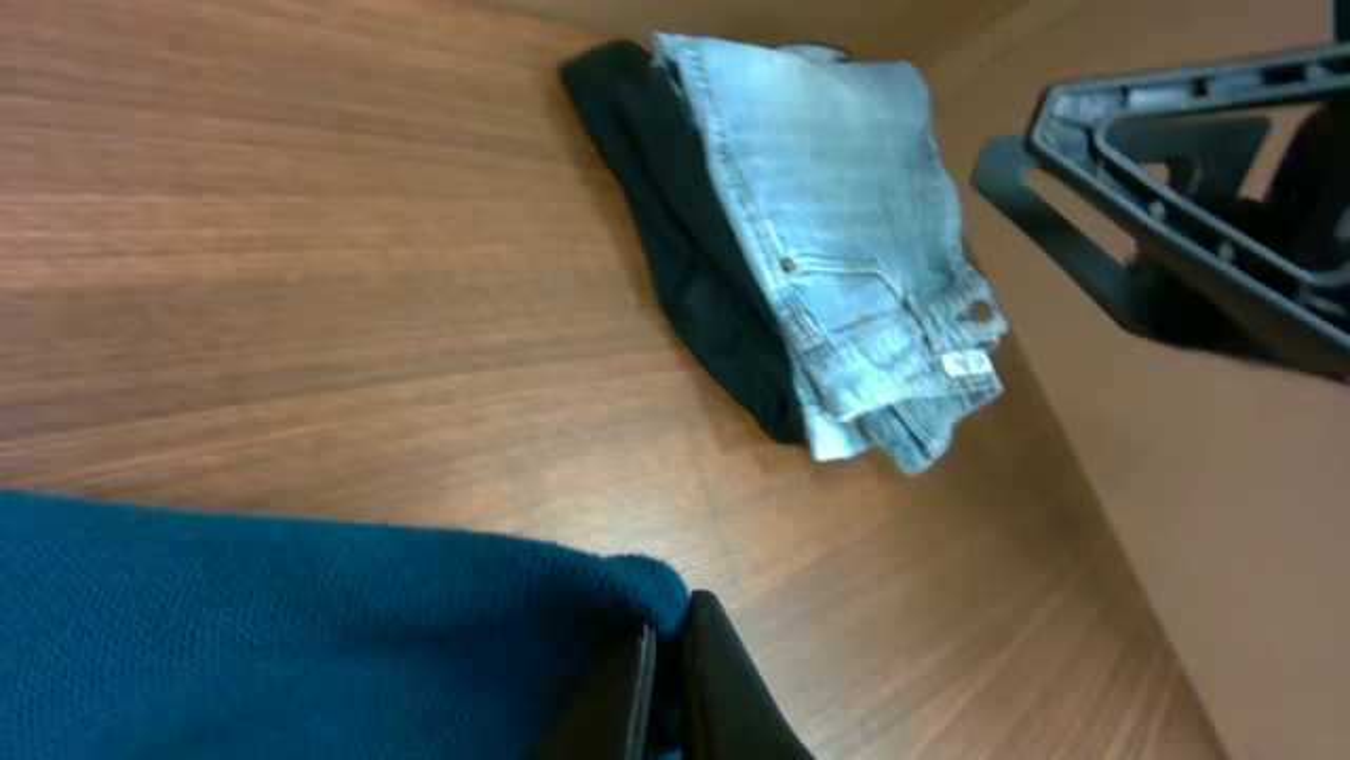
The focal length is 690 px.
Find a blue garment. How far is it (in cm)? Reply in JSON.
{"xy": [832, 182], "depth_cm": 44.7}
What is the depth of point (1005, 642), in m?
0.489
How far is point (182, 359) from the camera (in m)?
0.253
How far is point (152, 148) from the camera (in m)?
0.275
